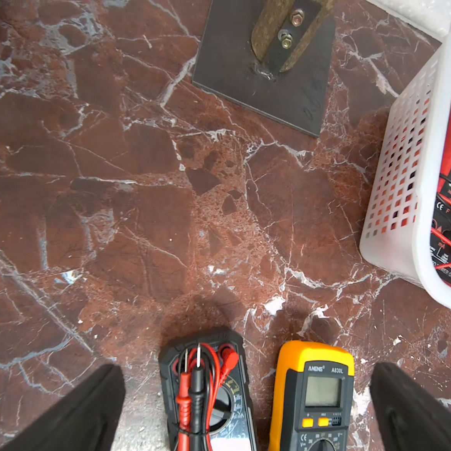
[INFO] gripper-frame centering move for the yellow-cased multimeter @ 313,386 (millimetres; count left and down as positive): -57, 120
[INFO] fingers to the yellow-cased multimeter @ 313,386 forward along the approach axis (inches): 3.0
